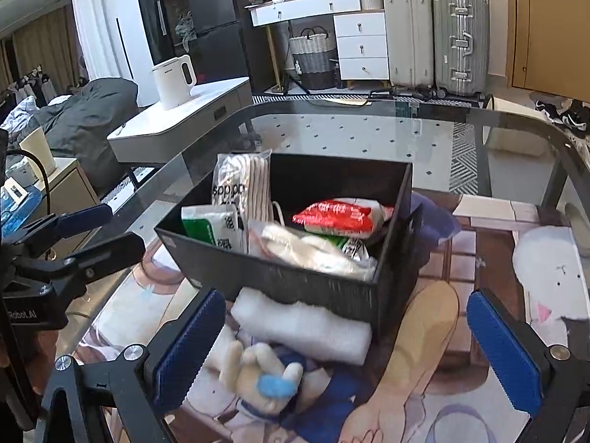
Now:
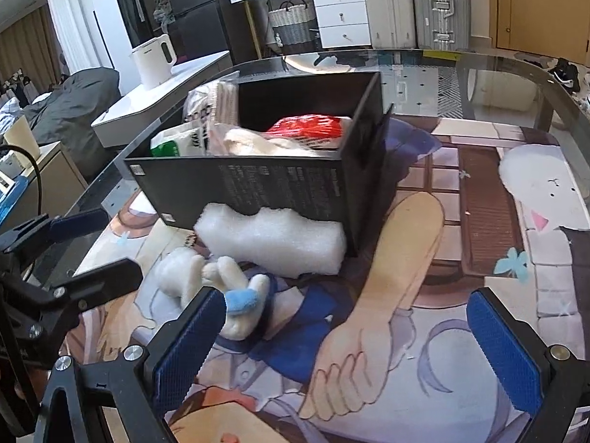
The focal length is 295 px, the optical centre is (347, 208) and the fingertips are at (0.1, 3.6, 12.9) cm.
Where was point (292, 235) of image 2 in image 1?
[325, 333]
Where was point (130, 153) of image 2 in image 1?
[160, 223]
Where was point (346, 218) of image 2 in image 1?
[375, 319]
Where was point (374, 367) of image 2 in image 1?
[389, 441]
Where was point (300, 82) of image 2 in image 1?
[333, 164]
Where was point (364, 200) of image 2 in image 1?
[389, 294]
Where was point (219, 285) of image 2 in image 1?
[255, 366]
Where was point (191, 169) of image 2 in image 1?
[229, 259]
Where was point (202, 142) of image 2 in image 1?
[236, 223]
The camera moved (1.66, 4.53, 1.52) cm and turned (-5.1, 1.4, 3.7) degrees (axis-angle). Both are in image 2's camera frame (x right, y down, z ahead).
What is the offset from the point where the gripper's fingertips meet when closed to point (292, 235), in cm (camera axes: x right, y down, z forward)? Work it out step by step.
In image 1: (325, 333)
Lens distortion: too large to triangulate
Depth by eye ≈ 15.2 cm
Right of the camera = (x − centre x) × depth / focal length = (292 − 347) × 15.2 / 295 = -2.8 cm
Down from the camera = (y − centre y) × depth / focal length = (235 − 208) × 15.2 / 295 = 1.4 cm
Offset = (right, down, depth) − fingertips = (-2.8, 1.4, 15.2) − (0.1, 3.6, 12.9) = (-2.9, -2.2, 2.3) cm
Would closing now pinch that exact spot? no
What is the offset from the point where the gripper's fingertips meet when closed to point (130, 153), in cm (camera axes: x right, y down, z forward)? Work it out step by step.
In image 1: (160, 223)
Lens distortion: too large to triangulate
Depth by eye ≈ 17.9 cm
Right of the camera ≈ -16.7 cm
Down from the camera ≈ -4.3 cm
Offset = (right, down, depth) − fingertips = (-16.7, -4.3, 17.9) − (0.1, 3.6, 12.9) = (-16.8, -7.9, 5.0) cm
Would closing now pinch that exact spot? no
